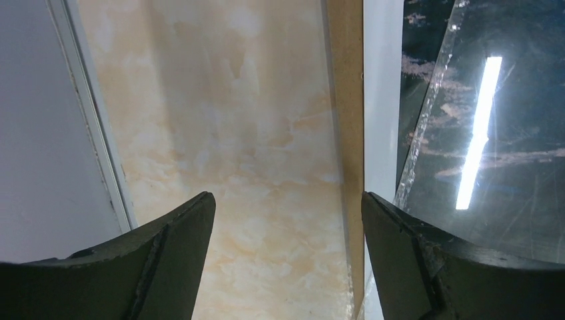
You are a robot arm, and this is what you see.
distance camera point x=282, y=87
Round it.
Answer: Estimated at 6 in.
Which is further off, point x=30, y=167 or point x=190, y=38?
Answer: Point x=30, y=167.
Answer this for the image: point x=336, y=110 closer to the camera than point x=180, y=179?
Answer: yes
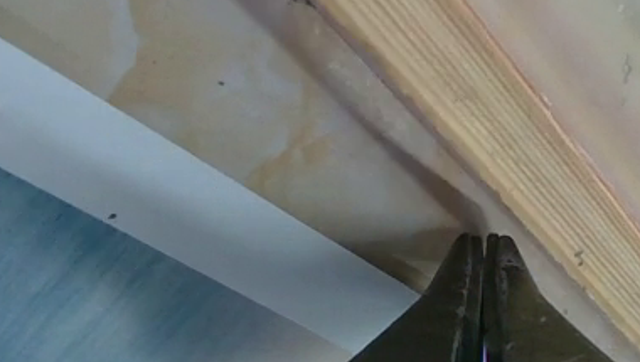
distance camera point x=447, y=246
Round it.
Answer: Estimated at 6 in.
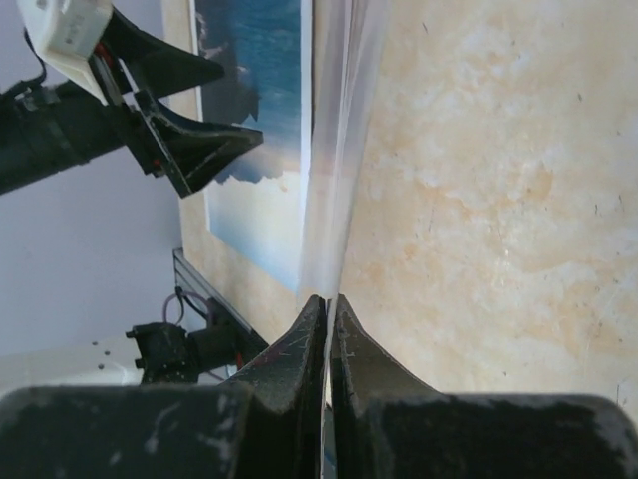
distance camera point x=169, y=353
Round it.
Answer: Estimated at 23 in.
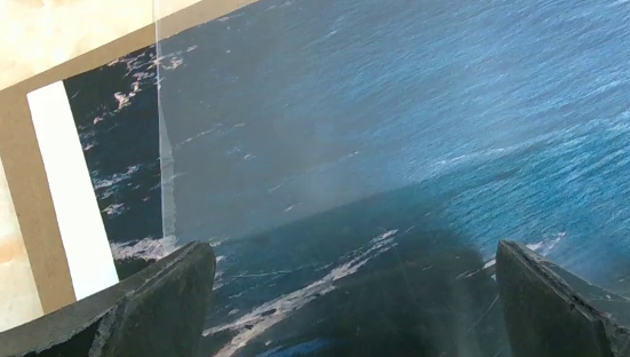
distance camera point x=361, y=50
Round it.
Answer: Estimated at 9 in.
